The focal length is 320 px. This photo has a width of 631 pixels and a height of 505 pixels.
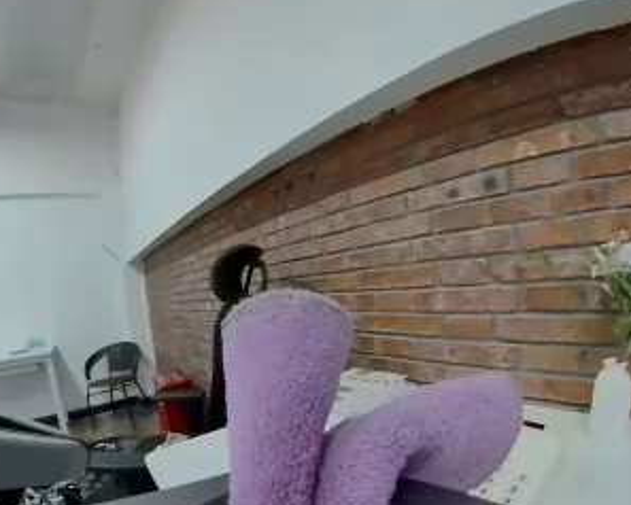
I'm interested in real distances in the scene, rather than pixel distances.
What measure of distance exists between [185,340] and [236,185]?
130.7 cm

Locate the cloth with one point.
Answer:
[290, 467]

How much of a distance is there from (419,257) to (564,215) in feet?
1.071

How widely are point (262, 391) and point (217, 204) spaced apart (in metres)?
1.477

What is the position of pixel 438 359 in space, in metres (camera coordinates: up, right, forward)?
(-0.247, 0.293, 0.699)

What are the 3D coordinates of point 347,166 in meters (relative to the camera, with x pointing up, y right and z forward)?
(0.249, 0.091, 0.927)

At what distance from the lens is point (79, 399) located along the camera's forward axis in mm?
2357

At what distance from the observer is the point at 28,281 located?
2.270 m

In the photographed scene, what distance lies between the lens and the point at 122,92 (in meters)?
2.919

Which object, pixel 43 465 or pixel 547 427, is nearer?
pixel 43 465

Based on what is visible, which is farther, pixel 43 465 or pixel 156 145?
pixel 156 145

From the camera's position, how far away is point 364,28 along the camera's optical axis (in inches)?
26.83

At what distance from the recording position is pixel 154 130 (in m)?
1.958

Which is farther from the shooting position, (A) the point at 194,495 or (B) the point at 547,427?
(B) the point at 547,427

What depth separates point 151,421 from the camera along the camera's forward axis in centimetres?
230.1

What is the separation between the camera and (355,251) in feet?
2.954

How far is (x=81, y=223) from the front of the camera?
267.0 cm

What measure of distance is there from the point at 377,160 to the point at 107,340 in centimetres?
300.4
